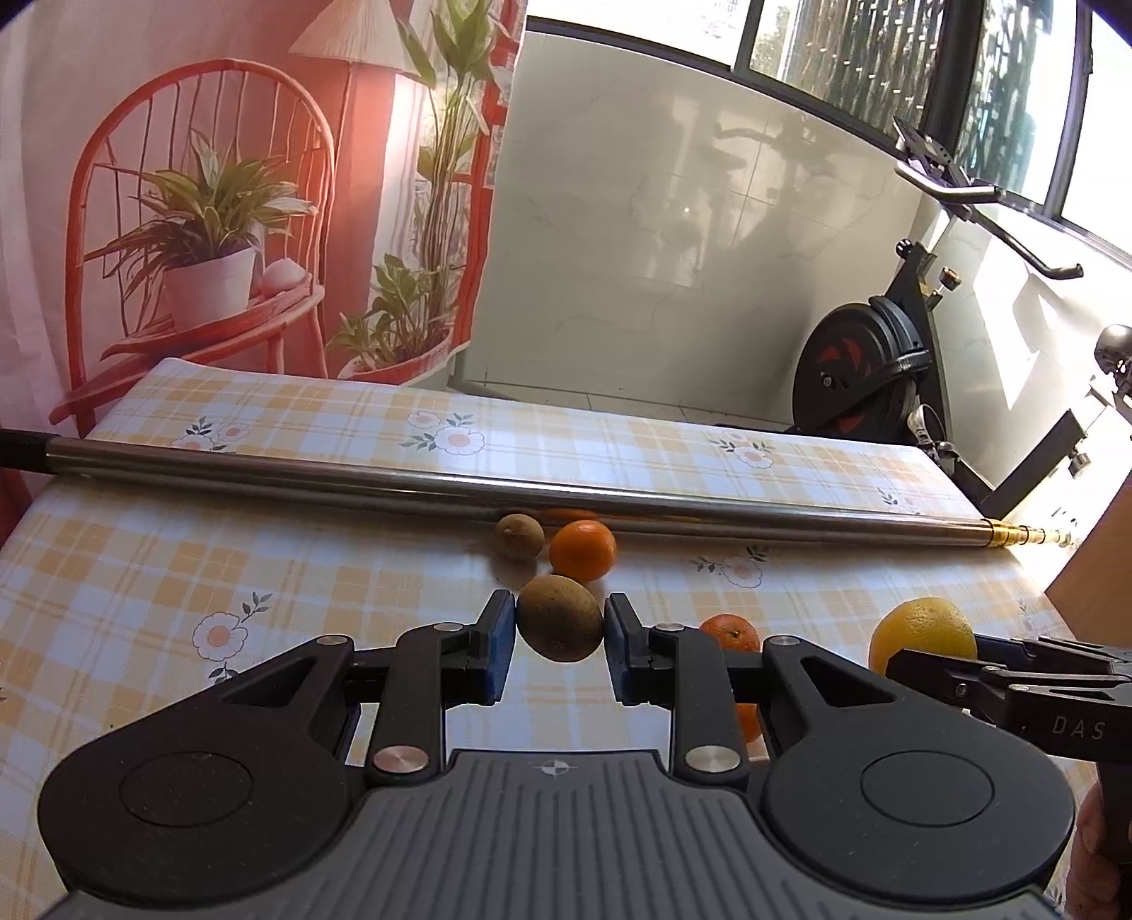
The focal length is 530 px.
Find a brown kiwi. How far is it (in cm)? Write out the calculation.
Pixel: (556, 614)
Opposite edges: (559, 575), (559, 661)
Apparent size = 661 - 575 = 86 px
Real size ≈ 2.3 cm
Distance = focal length * real size / apparent size = 530 * 2.3 / 86 = 14.2 cm
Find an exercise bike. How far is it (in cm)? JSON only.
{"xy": [870, 369], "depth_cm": 110.7}
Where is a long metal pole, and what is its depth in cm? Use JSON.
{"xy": [226, 474], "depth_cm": 28.8}
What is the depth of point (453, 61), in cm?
69.9
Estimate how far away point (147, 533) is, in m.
0.26
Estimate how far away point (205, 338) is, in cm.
54.1
